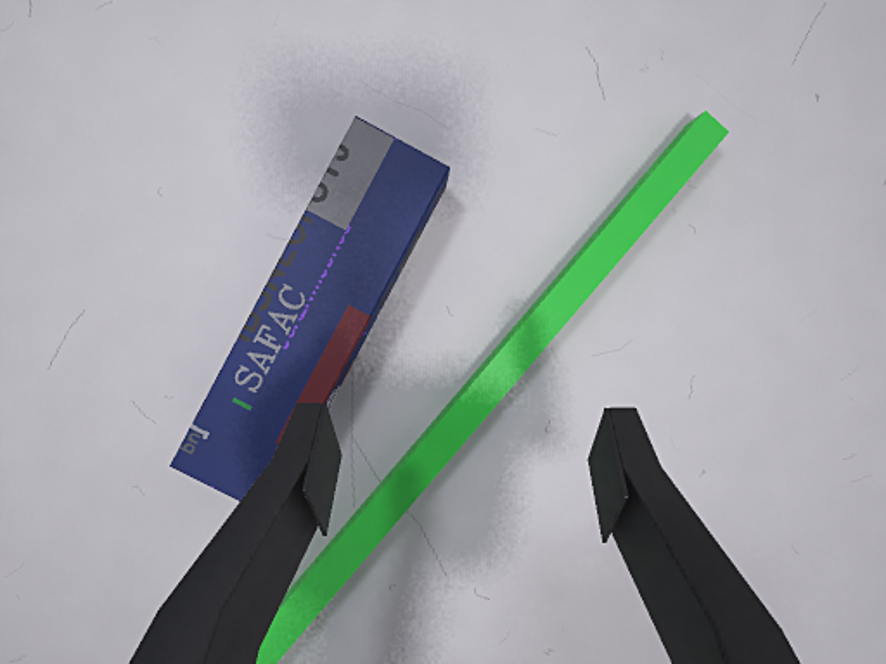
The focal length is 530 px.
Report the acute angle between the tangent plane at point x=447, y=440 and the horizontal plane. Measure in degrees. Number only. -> 0
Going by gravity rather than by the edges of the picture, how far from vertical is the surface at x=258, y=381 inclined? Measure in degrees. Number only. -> 90
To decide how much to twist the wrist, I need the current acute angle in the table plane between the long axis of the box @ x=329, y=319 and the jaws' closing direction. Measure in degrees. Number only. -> 63
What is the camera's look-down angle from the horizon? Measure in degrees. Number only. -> 87
